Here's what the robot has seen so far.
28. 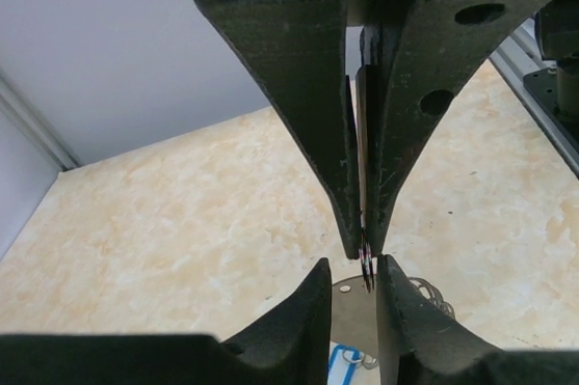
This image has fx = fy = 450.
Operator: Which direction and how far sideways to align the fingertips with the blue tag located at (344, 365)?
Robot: 0.008 meters left
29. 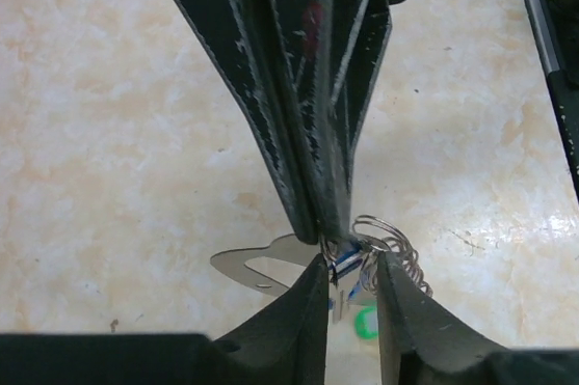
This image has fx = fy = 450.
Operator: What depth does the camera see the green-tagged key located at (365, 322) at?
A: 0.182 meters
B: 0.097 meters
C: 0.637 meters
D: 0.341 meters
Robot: D
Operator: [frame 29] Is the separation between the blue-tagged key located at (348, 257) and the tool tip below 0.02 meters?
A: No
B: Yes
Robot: B
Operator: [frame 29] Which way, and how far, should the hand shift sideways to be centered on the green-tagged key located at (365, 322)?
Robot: 0.007 meters right
